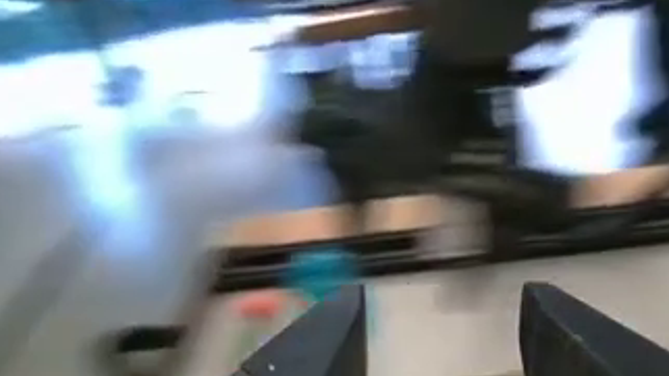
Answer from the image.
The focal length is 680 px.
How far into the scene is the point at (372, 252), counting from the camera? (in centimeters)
85.0 cm.
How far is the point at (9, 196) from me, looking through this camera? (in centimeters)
362.4 cm.
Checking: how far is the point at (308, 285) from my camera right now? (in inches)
27.8 in.
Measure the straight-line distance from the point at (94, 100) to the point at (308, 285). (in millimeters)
4324 mm.
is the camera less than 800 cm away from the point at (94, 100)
Yes.
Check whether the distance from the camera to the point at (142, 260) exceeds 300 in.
No.
